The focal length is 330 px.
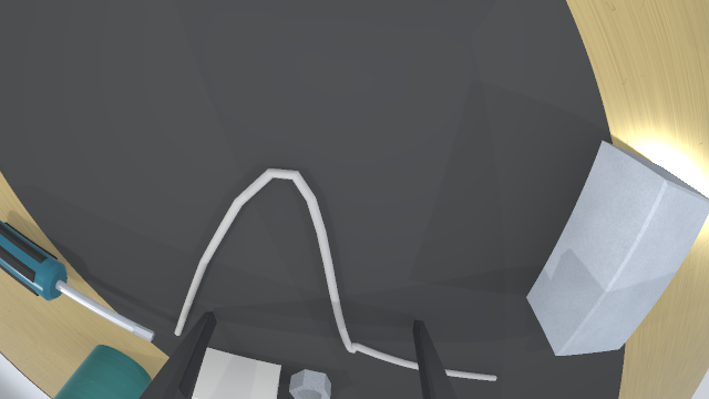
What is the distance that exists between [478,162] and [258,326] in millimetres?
116

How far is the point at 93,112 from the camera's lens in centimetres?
9.3

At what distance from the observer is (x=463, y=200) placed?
108 mm

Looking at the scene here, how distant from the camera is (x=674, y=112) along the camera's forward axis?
8.9 centimetres

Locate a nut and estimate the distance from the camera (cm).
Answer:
[310,382], 14.8 cm

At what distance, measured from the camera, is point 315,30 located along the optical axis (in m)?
0.084

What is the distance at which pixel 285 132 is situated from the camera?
0.322 ft

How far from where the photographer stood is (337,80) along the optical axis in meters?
0.091

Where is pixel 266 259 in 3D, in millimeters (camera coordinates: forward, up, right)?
(121, -23, -33)

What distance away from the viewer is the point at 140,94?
0.299 feet

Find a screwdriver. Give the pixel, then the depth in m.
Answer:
[50, 276], 0.113 m

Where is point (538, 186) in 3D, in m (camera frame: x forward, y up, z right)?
(0.105, 0.005, 0.066)

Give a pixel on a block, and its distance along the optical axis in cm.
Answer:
(616, 253), 8.2 cm

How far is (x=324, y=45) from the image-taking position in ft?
0.283

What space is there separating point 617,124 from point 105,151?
193mm
